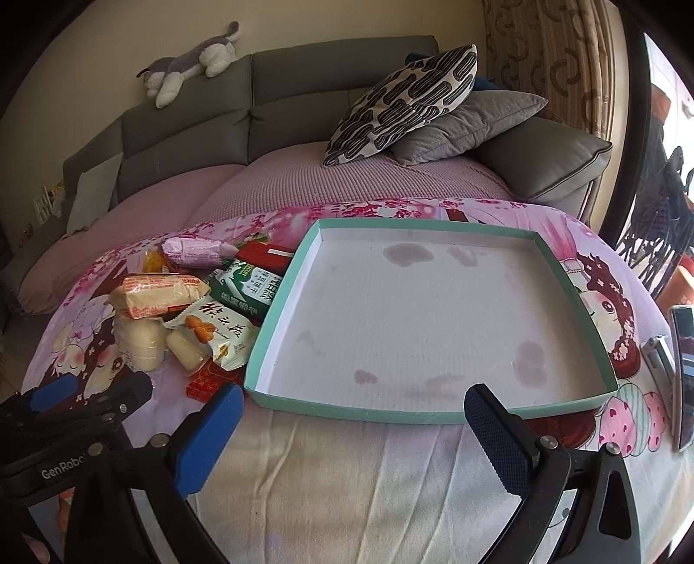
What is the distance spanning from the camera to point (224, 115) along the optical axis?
79.3 centimetres

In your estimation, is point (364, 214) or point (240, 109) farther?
point (240, 109)

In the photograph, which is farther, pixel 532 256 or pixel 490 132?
pixel 490 132

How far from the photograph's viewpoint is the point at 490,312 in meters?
0.23

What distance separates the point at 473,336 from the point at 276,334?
171 millimetres

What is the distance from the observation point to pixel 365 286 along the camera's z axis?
0.883 feet

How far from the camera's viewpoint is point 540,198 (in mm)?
406

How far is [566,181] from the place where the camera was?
14.69 inches

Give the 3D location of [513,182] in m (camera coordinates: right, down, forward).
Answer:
(0.342, -0.262, 0.446)

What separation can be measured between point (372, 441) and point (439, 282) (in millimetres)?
172

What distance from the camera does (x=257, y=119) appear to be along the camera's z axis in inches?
31.46

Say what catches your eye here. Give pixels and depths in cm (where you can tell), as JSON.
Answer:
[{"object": "grey cushion", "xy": [468, 126], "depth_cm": 43.9}, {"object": "shallow teal box", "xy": [347, 409], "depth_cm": 15.8}, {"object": "phone", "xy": [682, 378]}, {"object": "plush toy", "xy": [191, 65]}]

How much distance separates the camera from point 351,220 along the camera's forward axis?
0.32 metres

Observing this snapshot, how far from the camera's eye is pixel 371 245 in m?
0.32

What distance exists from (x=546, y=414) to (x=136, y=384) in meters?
0.27

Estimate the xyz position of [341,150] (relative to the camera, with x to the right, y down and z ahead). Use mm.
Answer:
(-24, -341, 513)

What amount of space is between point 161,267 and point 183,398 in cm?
16.5

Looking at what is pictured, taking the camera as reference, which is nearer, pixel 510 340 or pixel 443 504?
pixel 443 504
